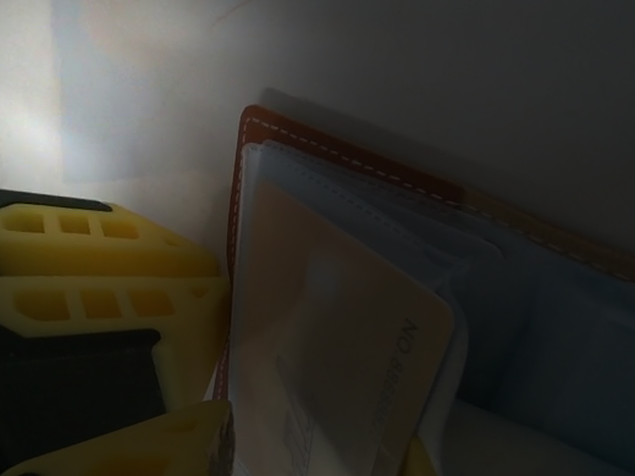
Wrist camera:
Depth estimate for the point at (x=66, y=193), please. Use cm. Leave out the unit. 23.4
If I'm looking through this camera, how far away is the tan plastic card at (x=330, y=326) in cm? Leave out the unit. 8.7
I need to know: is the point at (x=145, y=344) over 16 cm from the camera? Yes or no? no
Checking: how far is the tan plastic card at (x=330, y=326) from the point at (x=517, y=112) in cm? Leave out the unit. 4.7
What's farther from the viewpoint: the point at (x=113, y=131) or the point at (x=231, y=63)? point at (x=113, y=131)
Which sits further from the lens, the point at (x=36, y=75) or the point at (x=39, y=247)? point at (x=36, y=75)
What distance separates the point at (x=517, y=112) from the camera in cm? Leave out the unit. 7.5
